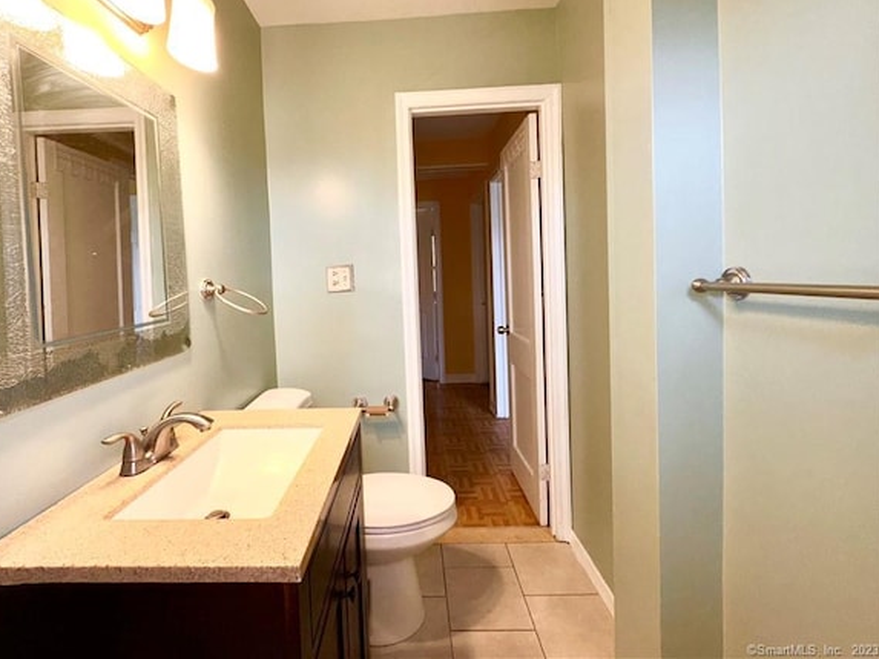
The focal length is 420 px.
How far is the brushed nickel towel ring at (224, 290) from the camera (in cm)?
137.7
